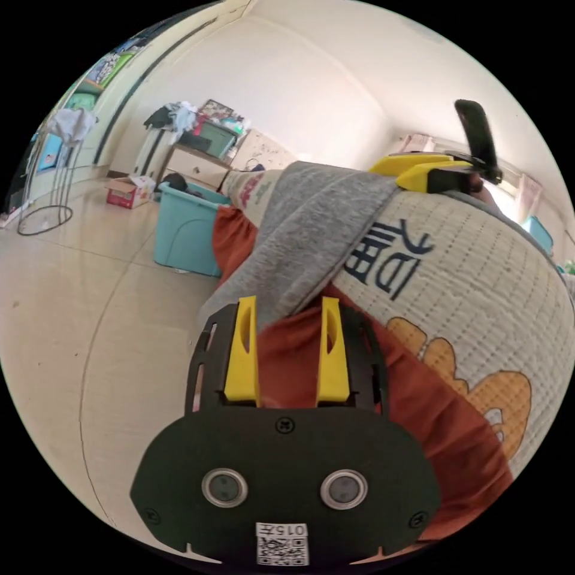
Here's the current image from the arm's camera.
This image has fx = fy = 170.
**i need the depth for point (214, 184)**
51.8 inches

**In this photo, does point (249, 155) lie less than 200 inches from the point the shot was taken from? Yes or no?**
yes

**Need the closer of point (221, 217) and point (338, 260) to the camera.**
point (338, 260)

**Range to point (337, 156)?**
85.2 inches

